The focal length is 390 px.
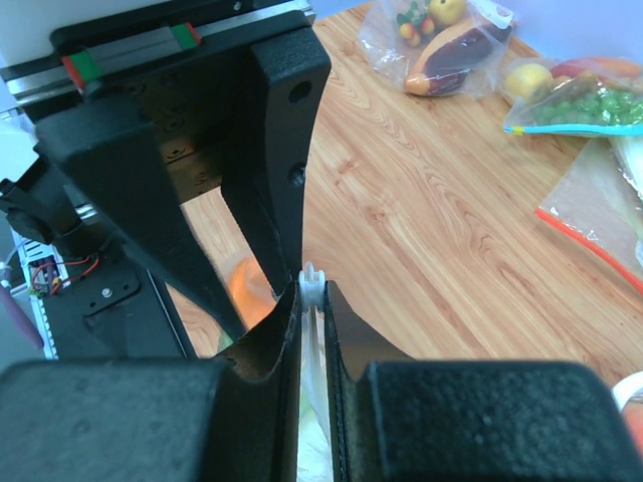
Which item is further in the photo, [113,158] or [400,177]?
[400,177]

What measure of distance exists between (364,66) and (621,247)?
459 millimetres

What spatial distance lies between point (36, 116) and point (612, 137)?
0.642 meters

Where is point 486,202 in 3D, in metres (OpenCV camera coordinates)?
(0.226, -0.049, 0.517)

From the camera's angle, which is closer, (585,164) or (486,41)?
(585,164)

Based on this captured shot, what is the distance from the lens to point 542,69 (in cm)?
55.9

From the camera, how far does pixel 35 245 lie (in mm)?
492

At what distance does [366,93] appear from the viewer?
62.3cm

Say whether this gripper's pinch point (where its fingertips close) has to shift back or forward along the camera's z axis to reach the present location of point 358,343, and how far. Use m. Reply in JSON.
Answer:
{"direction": "back", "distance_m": 0.061}

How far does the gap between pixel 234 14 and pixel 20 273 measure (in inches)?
20.28

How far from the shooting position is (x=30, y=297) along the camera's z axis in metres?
0.456

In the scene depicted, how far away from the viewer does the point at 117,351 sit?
0.424 m

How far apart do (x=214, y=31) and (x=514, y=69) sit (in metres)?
0.615

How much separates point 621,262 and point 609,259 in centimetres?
2.5

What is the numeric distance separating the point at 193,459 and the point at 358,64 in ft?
2.320

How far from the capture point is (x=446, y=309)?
446 mm

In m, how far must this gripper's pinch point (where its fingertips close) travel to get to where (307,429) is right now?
0.288

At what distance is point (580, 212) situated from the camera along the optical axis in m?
0.462

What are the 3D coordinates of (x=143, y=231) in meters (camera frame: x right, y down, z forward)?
(-0.048, -0.002, 0.108)

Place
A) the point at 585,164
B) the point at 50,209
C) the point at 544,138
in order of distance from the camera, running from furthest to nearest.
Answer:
1. the point at 544,138
2. the point at 585,164
3. the point at 50,209

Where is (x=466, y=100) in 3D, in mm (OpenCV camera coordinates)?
(236, -219, 611)

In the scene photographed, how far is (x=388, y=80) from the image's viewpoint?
0.637 metres

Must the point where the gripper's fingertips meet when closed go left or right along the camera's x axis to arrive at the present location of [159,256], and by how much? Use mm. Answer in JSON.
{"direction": "left", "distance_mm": 46}

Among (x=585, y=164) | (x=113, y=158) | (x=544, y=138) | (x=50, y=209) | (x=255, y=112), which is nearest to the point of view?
(x=113, y=158)

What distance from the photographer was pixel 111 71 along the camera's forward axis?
8.4 cm

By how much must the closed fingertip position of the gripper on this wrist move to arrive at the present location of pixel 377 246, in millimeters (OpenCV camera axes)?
(76, -11, 338)
